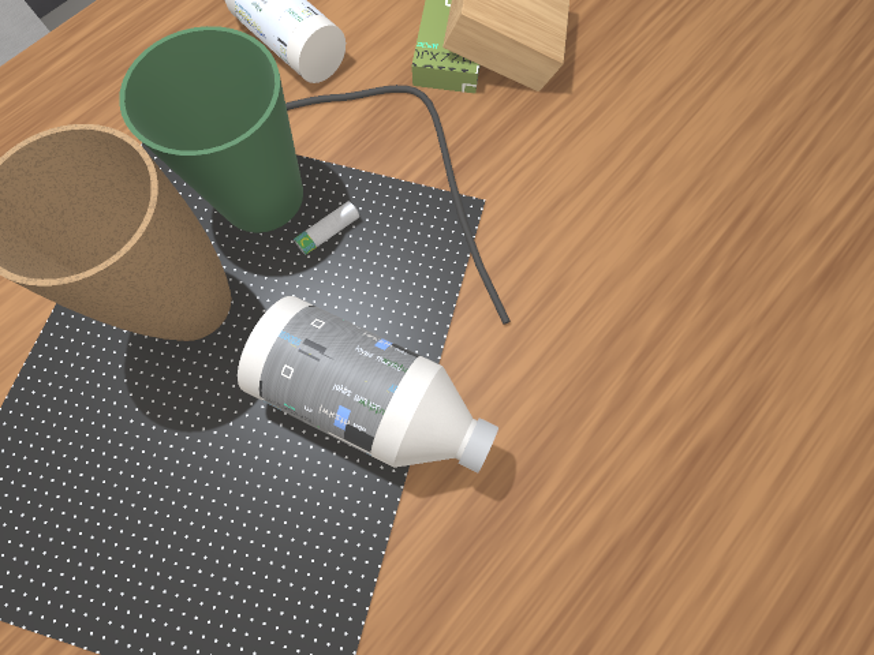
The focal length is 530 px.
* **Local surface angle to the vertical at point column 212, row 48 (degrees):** 7
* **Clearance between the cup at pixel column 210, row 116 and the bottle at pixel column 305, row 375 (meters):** 0.072
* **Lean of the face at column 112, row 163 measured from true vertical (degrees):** 1
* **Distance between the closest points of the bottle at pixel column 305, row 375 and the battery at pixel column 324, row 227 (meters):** 0.050
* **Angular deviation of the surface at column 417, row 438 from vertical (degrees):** 45
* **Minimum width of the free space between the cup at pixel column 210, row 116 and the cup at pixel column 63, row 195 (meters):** 0.009
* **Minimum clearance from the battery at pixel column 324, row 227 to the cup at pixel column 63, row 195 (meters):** 0.053
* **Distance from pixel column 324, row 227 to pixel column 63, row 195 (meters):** 0.156
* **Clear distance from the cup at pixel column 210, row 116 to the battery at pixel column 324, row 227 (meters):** 0.019
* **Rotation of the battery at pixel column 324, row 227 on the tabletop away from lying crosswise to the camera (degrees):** 39
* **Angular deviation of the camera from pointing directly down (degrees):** 18
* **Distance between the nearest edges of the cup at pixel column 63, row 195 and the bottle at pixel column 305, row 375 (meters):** 0.041
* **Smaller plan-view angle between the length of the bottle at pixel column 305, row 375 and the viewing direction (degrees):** 64
